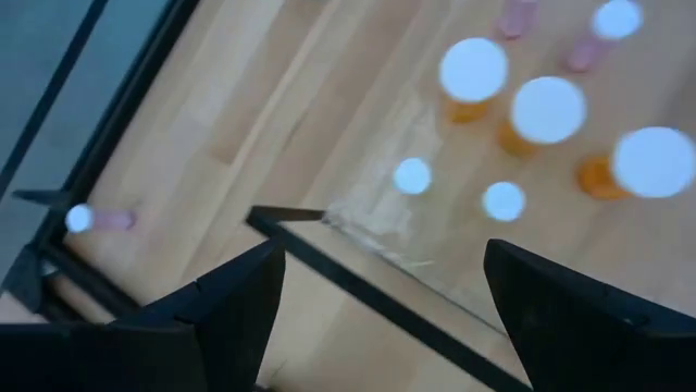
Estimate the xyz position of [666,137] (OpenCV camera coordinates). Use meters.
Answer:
(0.199, -0.039, 0.220)

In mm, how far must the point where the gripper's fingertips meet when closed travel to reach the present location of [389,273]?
251

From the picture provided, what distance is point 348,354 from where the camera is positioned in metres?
0.35

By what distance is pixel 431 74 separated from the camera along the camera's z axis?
0.32 m

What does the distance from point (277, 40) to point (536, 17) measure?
10.36 inches

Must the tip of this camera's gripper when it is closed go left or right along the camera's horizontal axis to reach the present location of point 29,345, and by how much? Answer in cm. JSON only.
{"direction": "left", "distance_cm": 4.3}

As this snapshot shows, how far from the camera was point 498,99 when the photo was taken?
0.30m

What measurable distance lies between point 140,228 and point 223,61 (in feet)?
0.71

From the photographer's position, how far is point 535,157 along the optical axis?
0.29 metres

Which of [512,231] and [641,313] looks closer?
[641,313]

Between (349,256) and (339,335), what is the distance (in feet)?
0.27

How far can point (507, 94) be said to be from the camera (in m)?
0.30

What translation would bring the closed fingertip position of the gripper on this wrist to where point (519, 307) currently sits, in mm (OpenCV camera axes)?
(32, 8, -21)

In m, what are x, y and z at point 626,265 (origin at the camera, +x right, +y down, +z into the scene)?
(0.248, 0.059, 0.314)

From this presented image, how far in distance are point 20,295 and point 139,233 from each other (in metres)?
0.16

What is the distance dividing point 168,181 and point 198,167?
4.2 centimetres

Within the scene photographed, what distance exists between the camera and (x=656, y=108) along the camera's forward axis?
28.0 cm

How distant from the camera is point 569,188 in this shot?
0.29 meters

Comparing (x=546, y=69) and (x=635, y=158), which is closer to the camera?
(x=635, y=158)

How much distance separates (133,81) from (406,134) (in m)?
0.33

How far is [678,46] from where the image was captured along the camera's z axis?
0.28 meters

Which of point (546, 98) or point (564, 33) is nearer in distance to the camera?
point (546, 98)

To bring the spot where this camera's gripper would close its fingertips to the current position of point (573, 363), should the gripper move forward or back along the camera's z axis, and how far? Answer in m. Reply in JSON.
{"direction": "back", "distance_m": 0.040}

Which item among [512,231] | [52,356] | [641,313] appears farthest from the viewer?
[512,231]

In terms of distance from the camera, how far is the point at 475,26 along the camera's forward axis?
31.3 centimetres

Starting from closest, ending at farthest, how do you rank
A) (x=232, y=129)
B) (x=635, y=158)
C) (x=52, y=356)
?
1. (x=52, y=356)
2. (x=635, y=158)
3. (x=232, y=129)

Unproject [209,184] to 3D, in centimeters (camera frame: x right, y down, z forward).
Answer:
(-16.1, -1.8, 39.9)
